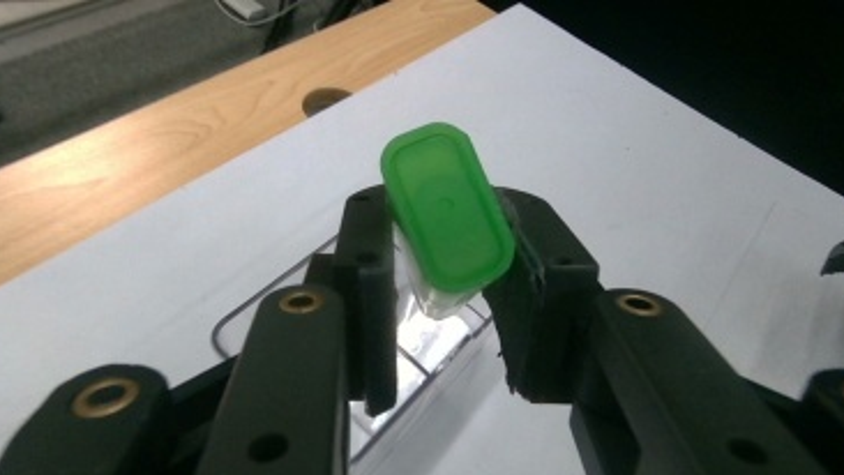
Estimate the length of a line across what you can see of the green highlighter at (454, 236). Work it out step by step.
Actual size ≈ 3.3 cm
Opposite edges: (419, 130), (474, 294)
Size in the image = √((474 − 419)² + (294 − 130)²) = 173 px
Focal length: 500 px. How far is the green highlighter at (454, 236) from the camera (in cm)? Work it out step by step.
Depth = focal length × actual size / size in the image = 500 × 3.3 / 173 = 9.5 cm
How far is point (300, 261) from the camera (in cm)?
29.3
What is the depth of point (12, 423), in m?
0.221
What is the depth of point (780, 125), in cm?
51.9
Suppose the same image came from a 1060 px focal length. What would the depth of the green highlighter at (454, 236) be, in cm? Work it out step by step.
Depth = focal length × actual size / size in the image = 1060 × 3.3 / 173 = 20.2 cm
